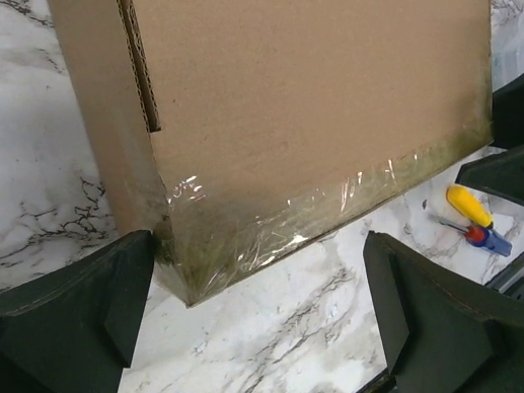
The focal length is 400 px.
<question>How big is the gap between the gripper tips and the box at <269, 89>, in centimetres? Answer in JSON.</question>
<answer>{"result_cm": 5.8}</answer>
